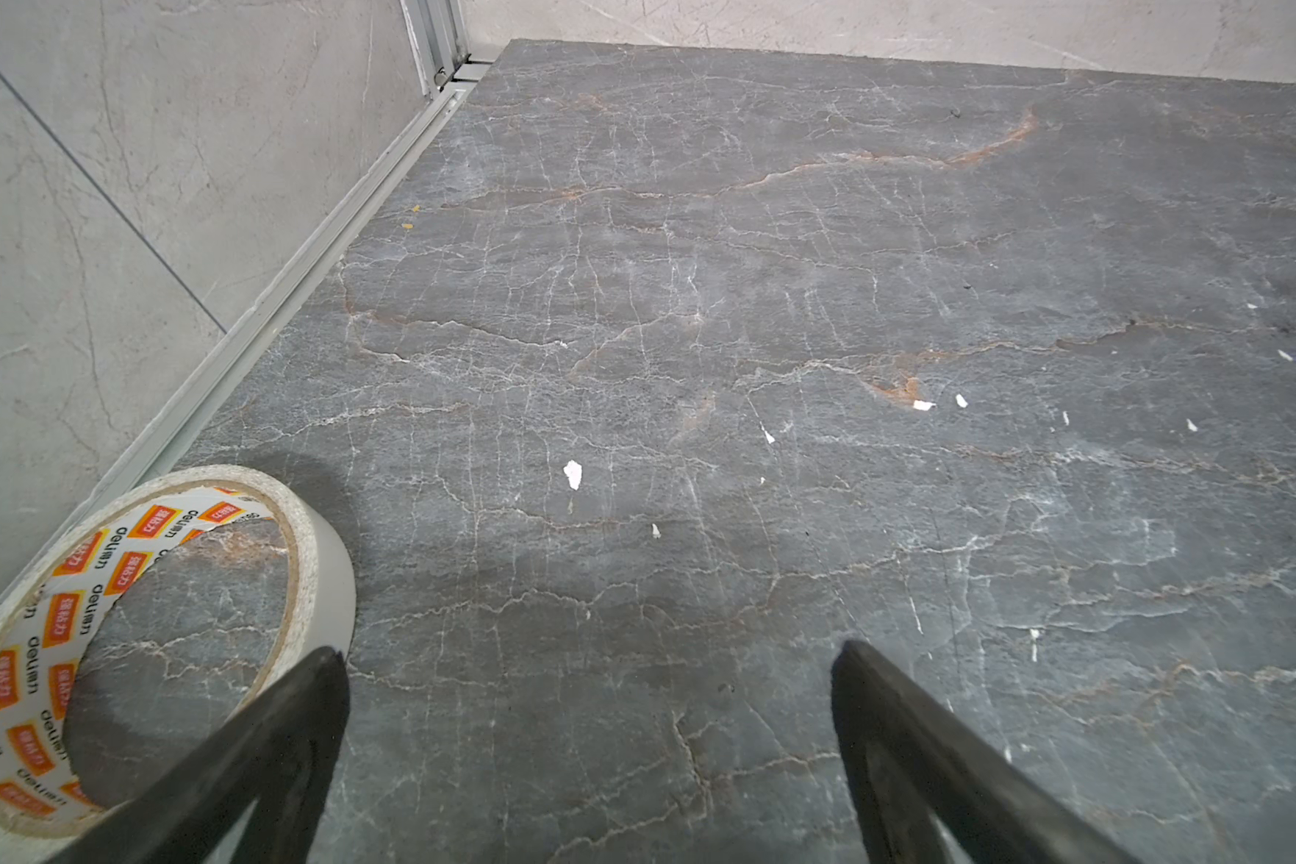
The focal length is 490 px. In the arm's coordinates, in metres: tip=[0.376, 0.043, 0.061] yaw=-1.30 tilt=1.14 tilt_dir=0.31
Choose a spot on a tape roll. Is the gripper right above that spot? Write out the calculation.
Tape roll: pixel (320, 563)
Spot straight below the gripper: (597, 723)
Error right in the picture ~ -0.076 m
Error up in the picture ~ 0.033 m
Picture right, in the arm's axes = (cos(yaw), sin(yaw)) = (cos(-1.30), sin(-1.30)) = (0.267, -0.964)
Picture up, in the arm's axes = (-sin(yaw), cos(yaw)) = (0.964, 0.267)
Move = error right * picture right + error up * picture up = -0.076 * (0.267, -0.964) + 0.033 * (0.964, 0.267) = (0.012, 0.082) m
Goal = tip + move = (0.376, 0.043) + (0.012, 0.082) = (0.388, 0.125) m
Distance to move = sqrt(0.012**2 + 0.082**2) = 0.083 m
Lined up (within 0.02 m)? 0.083 >= 0.02, so no
